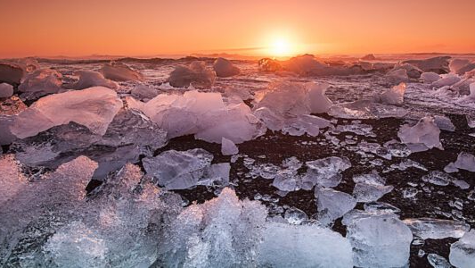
Q1. The small ice chunk at x=69, y=111: how long? No need to be exact.
A1. approx. 3 ft

Q2. What's the distance from my viewpoint to the small ice chunk at x=69, y=111? No need to be exact.
A2. approx. 9 ft

